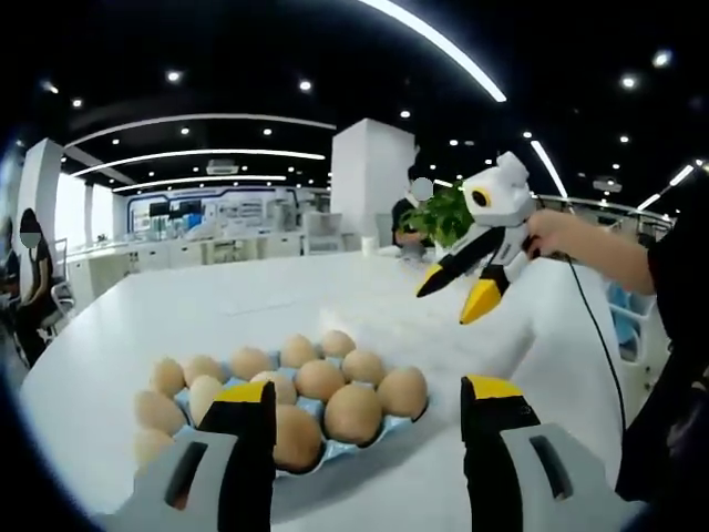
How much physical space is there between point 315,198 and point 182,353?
6115 mm

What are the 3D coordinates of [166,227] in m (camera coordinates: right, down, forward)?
(-4.593, -1.031, 4.016)

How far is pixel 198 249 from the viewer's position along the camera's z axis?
207.3cm

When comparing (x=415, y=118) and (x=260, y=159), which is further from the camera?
(x=260, y=159)

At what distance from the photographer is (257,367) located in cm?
18.0

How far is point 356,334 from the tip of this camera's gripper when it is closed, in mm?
168

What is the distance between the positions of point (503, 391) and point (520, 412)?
1.8cm

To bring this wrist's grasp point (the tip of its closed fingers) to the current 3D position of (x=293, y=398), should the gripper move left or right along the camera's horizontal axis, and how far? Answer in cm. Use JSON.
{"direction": "left", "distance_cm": 4.9}

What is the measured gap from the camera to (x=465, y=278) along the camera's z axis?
0.71 meters

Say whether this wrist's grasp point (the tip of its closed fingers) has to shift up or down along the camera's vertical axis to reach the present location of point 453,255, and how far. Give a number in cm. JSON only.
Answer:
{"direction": "up", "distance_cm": 7.1}

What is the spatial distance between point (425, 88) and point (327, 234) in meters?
2.51

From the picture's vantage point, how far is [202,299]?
1.506 feet

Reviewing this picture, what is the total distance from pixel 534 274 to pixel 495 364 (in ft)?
2.67

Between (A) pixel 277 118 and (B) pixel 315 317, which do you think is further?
(A) pixel 277 118

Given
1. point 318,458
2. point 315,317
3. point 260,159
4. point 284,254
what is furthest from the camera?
point 260,159

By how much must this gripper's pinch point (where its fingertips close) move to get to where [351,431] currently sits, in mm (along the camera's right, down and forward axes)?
(-5, 53, 4)

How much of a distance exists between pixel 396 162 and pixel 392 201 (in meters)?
0.68

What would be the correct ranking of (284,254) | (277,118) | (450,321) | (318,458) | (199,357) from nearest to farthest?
(318,458) < (199,357) < (450,321) < (284,254) < (277,118)

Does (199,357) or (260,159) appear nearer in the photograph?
(199,357)

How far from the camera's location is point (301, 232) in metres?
2.96

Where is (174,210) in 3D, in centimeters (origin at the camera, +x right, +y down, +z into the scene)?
(-437.4, -143.3, 402.7)

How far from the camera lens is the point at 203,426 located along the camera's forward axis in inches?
2.31

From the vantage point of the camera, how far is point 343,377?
0.19m

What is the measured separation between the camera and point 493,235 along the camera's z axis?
0.26m

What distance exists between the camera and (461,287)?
605mm

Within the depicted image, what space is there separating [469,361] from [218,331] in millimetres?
362

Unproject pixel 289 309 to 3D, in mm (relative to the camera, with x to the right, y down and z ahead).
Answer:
(-142, 73, 438)
